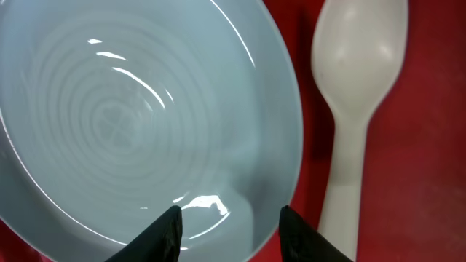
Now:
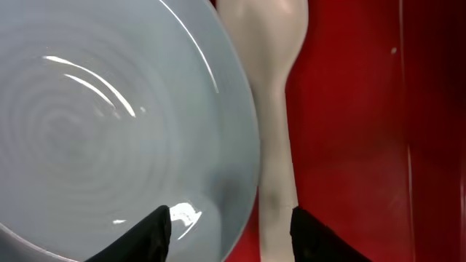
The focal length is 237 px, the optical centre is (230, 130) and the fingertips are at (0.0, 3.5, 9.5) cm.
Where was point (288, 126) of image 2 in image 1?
[364, 160]
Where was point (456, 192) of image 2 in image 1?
out of view
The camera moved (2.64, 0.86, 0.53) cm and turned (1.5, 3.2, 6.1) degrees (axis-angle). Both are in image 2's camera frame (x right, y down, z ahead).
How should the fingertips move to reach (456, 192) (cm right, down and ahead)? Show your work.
In image 1: out of view, so can't triangulate
Depth by eye ≈ 9.8 cm
Right of the camera = (x - centre x) · depth / focal length = (456 - 230) · 9.8 / 237 = 9.3 cm
Down from the camera = (y - centre y) · depth / focal length = (192 - 130) · 9.8 / 237 = 2.6 cm
From the fingertips = (right, down, depth) - fingertips = (9.3, 2.6, 9.8) - (0.0, 3.5, 9.5) = (9.3, -0.9, 0.3) cm
Between the fingers? no
